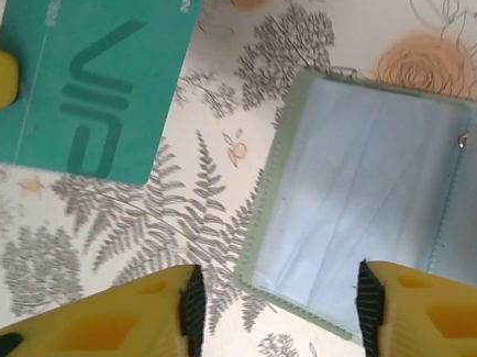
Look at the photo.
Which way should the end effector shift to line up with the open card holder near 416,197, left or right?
From the hand's current position, the open card holder near 416,197 is to the right.
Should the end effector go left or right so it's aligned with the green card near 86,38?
With the gripper as reference, the green card near 86,38 sits to the left.
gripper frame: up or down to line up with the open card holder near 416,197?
In the gripper frame, pointing straight at the open card holder near 416,197 requires the gripper to move down.
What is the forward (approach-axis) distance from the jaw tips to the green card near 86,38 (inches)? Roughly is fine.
The along-axis distance from the fingertips to the green card near 86,38 works out to 2 in.
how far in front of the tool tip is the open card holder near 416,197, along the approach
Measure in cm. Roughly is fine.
Along the tool axis, the open card holder near 416,197 sits beyond the tool tip by 7 cm.
